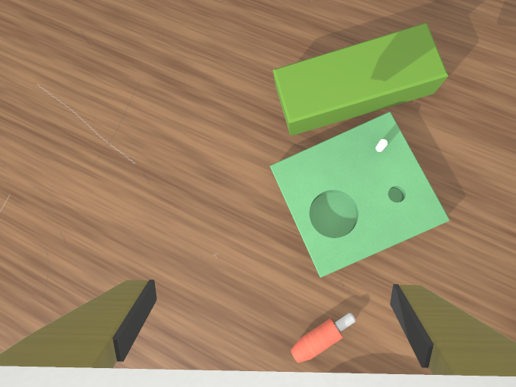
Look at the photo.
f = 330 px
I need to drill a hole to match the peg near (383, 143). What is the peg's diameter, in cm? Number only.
0.4
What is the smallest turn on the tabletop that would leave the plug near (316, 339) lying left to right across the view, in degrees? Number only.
33
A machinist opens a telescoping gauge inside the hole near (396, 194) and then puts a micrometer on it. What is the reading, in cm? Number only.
0.9
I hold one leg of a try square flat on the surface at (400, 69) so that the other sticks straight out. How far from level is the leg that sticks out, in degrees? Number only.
90
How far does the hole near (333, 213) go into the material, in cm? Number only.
0.9
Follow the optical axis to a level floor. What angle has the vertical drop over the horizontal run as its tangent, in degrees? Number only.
77
